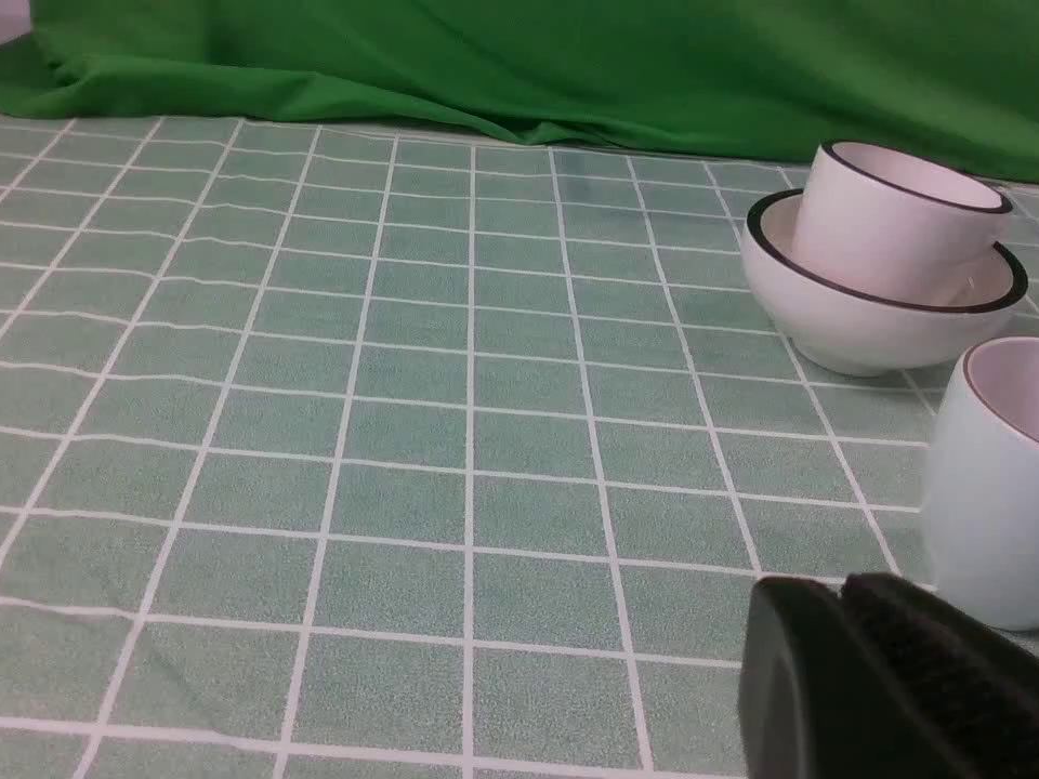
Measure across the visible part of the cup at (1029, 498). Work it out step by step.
Actual size ≈ 9.1 cm
Endpoints: (1029, 338), (1029, 629)
Size in pixels = 629 - 338 = 291 px
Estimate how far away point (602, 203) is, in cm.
54.7
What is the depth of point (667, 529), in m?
0.334
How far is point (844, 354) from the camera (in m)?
0.398
